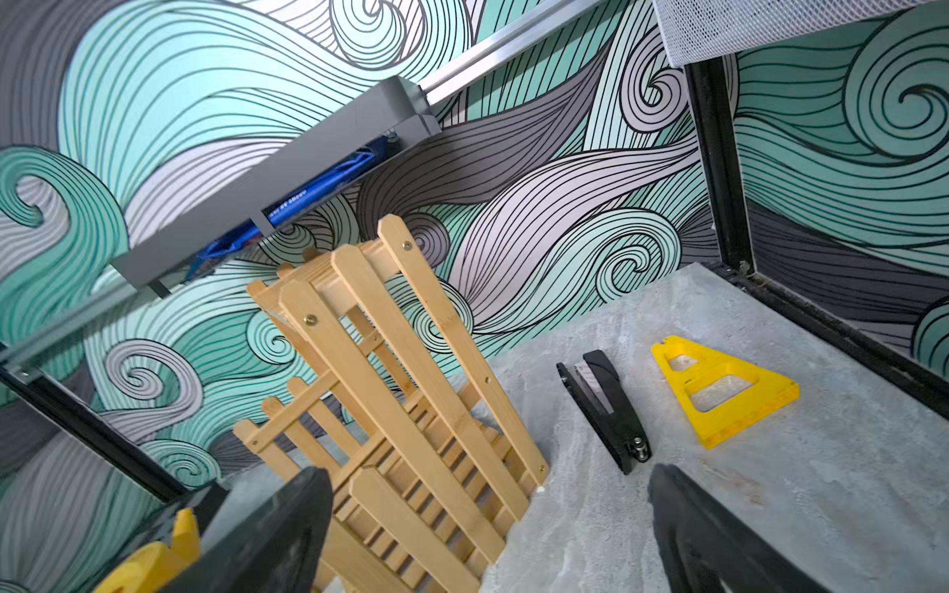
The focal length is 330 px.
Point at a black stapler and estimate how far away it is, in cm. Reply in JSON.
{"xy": [594, 388], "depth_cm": 38.2}
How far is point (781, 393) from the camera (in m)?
0.29
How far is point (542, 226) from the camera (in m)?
0.53
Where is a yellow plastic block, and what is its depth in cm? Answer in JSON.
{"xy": [772, 392], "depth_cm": 29.3}
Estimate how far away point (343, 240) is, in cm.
53.5
